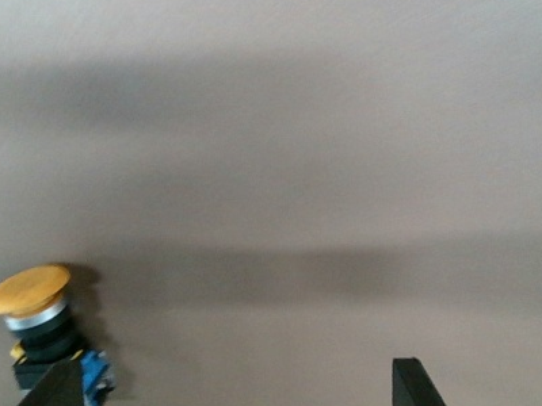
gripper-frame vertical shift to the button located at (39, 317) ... 2.1 cm down
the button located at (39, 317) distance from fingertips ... 14.1 cm
